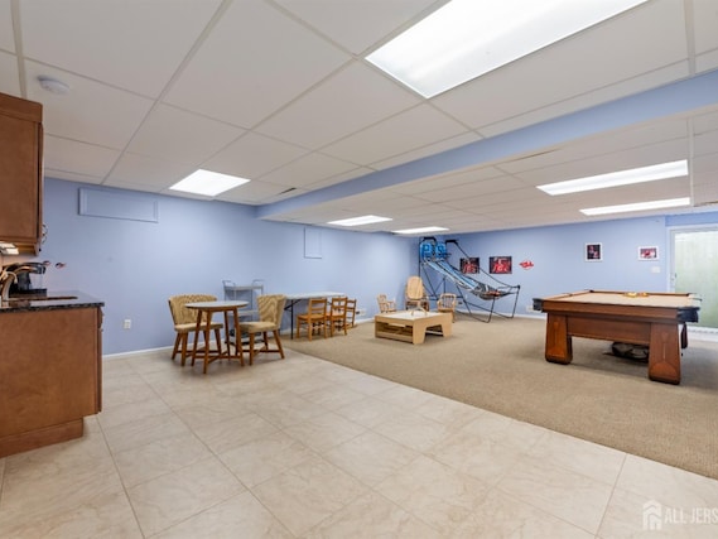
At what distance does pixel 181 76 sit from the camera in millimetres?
2163

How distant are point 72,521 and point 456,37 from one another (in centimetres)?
316

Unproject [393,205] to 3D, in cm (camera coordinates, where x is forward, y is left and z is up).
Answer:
(536, -56, 104)

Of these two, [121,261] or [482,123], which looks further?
[121,261]

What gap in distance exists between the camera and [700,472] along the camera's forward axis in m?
1.96

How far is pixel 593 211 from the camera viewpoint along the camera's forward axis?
6.20m

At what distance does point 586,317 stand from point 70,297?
5.94 metres

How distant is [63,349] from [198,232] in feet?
11.6

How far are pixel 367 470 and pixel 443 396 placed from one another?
4.80 feet

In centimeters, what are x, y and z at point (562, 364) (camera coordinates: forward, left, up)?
(439, -275, -128)

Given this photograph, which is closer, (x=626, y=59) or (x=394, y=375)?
(x=626, y=59)

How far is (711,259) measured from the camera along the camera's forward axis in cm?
653

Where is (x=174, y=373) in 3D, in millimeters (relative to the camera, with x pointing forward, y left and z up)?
(4249, 2279, -1288)

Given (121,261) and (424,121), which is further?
(121,261)

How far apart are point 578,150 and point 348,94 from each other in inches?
85.9

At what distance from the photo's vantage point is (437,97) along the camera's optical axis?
2.33 meters

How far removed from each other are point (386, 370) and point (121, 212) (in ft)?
14.7

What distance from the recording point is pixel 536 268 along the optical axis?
8703 millimetres

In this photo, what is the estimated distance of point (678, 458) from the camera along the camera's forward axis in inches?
83.3

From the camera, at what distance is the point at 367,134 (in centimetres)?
299

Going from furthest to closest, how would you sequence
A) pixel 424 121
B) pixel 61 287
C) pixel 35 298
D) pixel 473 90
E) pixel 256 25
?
pixel 61 287, pixel 35 298, pixel 424 121, pixel 473 90, pixel 256 25

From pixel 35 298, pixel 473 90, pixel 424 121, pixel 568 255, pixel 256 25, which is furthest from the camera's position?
pixel 568 255

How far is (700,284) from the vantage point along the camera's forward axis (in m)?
6.61
